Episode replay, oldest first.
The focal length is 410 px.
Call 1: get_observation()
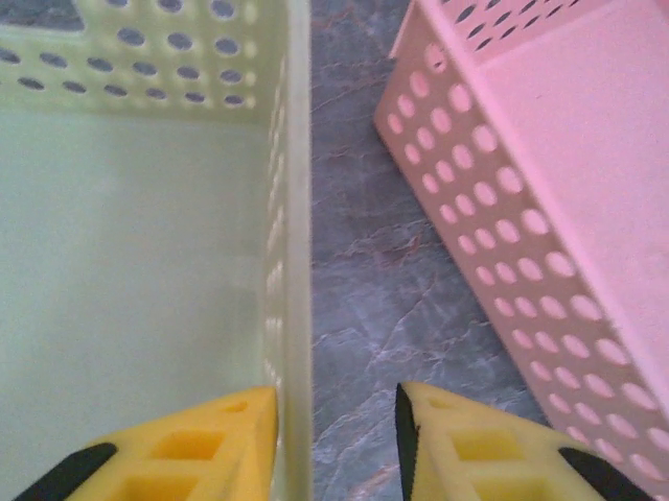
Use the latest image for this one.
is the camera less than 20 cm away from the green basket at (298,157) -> Yes.
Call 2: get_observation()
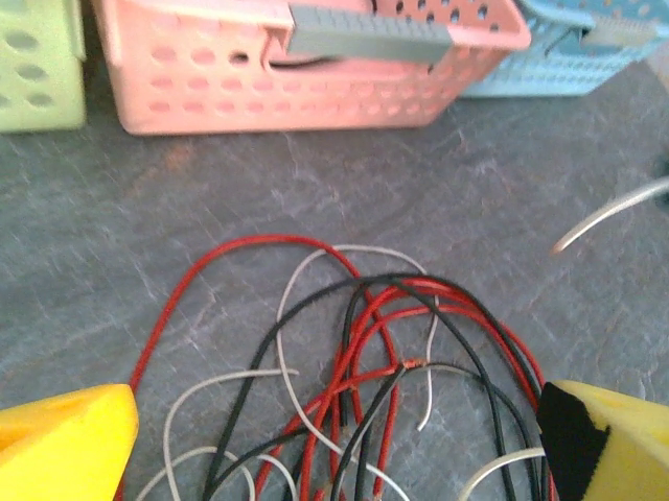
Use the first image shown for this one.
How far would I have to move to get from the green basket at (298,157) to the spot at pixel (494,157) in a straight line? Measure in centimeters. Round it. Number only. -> 6
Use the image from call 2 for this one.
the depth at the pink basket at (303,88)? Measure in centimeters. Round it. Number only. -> 20
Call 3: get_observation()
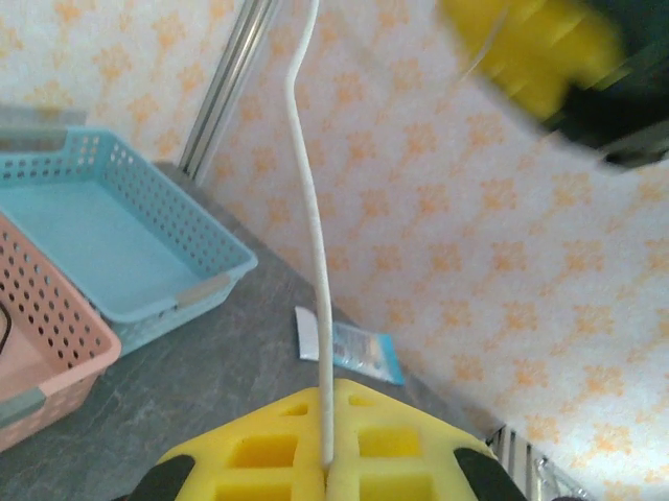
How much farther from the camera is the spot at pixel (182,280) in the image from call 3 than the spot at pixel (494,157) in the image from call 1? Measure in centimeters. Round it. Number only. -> 41
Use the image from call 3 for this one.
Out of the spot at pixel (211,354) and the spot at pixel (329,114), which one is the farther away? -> spot at pixel (329,114)
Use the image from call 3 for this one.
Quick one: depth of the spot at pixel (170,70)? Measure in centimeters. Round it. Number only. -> 63
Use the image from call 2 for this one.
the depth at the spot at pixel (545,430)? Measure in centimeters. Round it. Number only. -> 9
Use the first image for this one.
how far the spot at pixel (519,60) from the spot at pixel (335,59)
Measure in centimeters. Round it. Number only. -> 10
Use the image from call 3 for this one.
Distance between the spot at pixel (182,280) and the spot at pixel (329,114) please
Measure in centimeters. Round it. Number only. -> 35
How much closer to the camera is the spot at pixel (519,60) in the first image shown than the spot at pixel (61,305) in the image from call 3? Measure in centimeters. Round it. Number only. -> 13
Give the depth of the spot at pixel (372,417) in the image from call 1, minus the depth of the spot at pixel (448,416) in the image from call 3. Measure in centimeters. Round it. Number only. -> -43
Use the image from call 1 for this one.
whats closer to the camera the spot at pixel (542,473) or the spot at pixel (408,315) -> spot at pixel (542,473)
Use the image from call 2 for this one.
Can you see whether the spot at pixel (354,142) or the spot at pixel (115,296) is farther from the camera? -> spot at pixel (354,142)
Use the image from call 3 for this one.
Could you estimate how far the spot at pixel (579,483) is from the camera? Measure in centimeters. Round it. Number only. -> 64
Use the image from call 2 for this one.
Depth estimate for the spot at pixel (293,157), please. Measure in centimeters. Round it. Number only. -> 23
